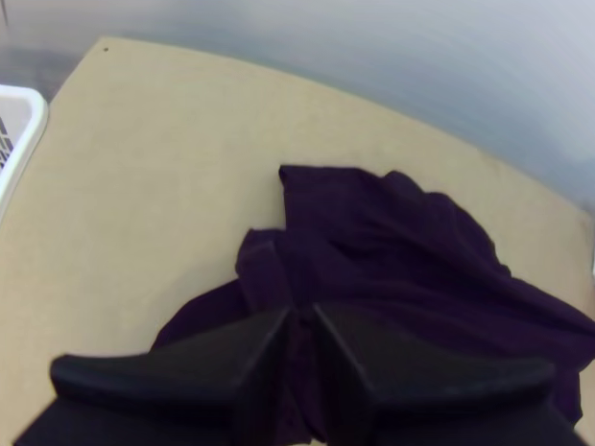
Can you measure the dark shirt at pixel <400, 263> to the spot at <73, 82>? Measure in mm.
430mm
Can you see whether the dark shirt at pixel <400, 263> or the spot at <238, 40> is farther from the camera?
the spot at <238, 40>
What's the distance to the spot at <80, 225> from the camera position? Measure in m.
0.25m
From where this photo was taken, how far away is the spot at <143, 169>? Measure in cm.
29cm
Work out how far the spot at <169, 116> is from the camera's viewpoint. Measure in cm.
32cm
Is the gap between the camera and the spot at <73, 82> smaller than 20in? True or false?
true
